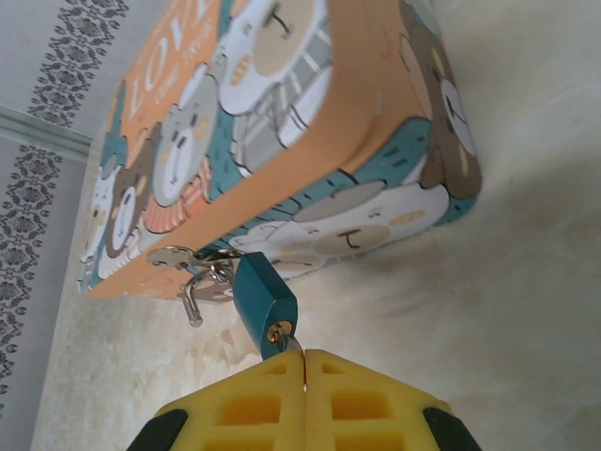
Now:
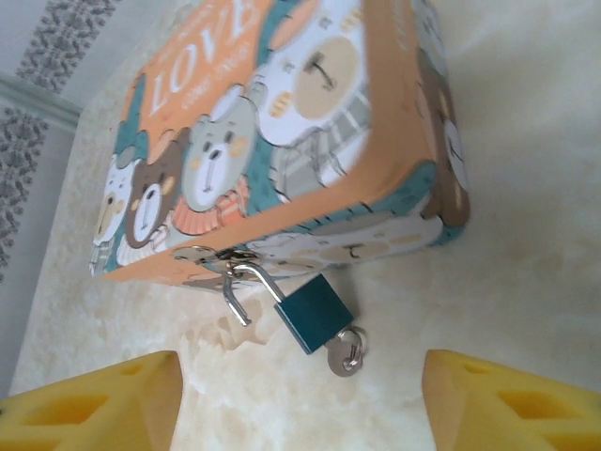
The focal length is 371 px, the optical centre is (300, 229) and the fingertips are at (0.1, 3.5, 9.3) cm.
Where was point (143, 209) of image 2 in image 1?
[120, 216]
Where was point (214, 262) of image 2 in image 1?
[197, 266]
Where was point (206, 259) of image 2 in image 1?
[187, 263]
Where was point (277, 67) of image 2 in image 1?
[237, 32]
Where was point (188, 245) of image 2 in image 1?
[160, 246]
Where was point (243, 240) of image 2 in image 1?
[218, 233]
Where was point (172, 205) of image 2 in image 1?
[144, 205]
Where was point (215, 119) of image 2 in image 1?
[182, 106]
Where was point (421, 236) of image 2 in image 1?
[425, 212]
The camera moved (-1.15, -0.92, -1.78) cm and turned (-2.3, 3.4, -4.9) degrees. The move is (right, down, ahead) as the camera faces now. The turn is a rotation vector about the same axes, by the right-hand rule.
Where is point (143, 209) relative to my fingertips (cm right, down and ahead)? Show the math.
Match in image 1: (120, 216)
Lens distortion: small
With the camera's turn undone = (120, 216) rotated by (2.3, -3.4, 4.9) degrees = (94, 184)
Disparity in x = 94 − 143 = -49 px
Pixels from centre = 94 − 300 = -206 px
Depth = (focal length × move right − pixels from centre × move ahead) / disparity = (371 × (-1.15) − (-206) × (-1.78)) / (-49) = (-426.65 − 366.68) / (-49) = -793.33 / (-49) = 16.2 cm
Right of the camera = (x − centre x) × depth / focal length = (143 − 300) × 16.2 / 371 = -6.9 cm
Down from the camera = (y − centre y) × depth / focal length = (209 − 229) × 16.2 / 371 = -0.9 cm
Offset = (right, down, depth) − fingertips = (-6.9, -0.9, 16.2) − (0.1, 3.5, 9.3) = (-7.0, -4.4, 6.9) cm
Between the fingers? no
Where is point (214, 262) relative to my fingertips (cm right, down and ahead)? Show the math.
Match in image 1: (197, 266)
Lens distortion: small
With the camera's turn undone = (197, 266) rotated by (2.3, -3.4, 4.9) degrees = (171, 242)
Disparity in x = 171 − 214 = -43 px
Pixels from centre = 171 − 300 = -129 px
Depth = (focal length × move right − pixels from centre × move ahead) / disparity = (371 × (-1.15) − (-129) × (-1.78)) / (-43) = (-426.65 − 229.62) / (-43) = -656.27 / (-43) = 15.3 cm
Right of the camera = (x − centre x) × depth / focal length = (214 − 300) × 15.3 / 371 = -3.5 cm
Down from the camera = (y − centre y) × depth / focal length = (262 − 229) × 15.3 / 371 = 1.4 cm
Offset = (right, down, depth) − fingertips = (-3.5, 1.4, 15.3) − (0.1, 3.5, 9.3) = (-3.6, -2.1, 6.0) cm
Between the fingers? no
